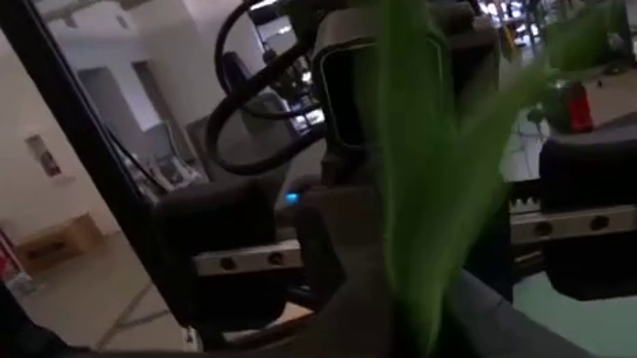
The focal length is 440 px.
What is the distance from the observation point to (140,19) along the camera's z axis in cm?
521.7

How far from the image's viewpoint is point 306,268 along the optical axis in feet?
0.512

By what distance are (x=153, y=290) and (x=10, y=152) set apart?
2767 mm

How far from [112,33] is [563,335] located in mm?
5629

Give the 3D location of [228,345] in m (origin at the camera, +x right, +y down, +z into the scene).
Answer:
(-0.136, 0.256, 0.695)

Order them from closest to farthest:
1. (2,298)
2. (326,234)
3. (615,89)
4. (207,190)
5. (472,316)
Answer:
(472,316), (326,234), (207,190), (2,298), (615,89)

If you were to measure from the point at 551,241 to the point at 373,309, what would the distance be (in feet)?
0.386

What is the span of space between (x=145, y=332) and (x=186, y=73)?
131.16 inches

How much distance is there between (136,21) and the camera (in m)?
5.220

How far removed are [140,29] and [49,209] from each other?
7.352ft

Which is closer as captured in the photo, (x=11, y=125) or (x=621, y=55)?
(x=621, y=55)

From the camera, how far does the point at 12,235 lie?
508.6 centimetres

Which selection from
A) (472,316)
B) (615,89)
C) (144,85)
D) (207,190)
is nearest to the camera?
(472,316)

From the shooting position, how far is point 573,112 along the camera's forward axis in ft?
9.587

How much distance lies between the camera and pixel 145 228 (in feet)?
1.986

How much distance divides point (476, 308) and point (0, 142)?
5975mm

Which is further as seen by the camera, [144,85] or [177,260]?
[144,85]

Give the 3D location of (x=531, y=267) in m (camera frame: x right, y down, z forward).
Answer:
(0.300, 0.124, 0.596)

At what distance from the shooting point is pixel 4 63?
16.372 feet

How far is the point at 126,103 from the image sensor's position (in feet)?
17.284

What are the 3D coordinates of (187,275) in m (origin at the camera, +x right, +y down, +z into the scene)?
(-0.051, 0.038, 0.180)

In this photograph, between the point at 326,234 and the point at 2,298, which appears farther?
the point at 2,298

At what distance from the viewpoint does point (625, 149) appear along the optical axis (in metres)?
0.137
